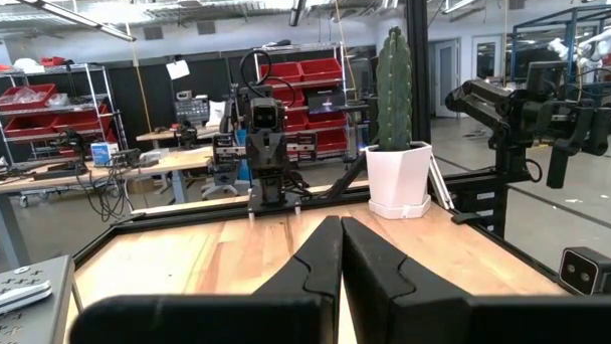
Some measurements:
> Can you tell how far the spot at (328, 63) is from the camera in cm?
454.1 centimeters.
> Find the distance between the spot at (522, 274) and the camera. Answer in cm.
43.7 centimeters.
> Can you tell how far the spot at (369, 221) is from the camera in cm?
66.5 centimeters.
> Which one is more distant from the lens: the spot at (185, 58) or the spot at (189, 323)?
The spot at (185, 58).
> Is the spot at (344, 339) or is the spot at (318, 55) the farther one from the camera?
The spot at (318, 55).
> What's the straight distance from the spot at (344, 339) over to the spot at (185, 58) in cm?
514.4 centimeters.
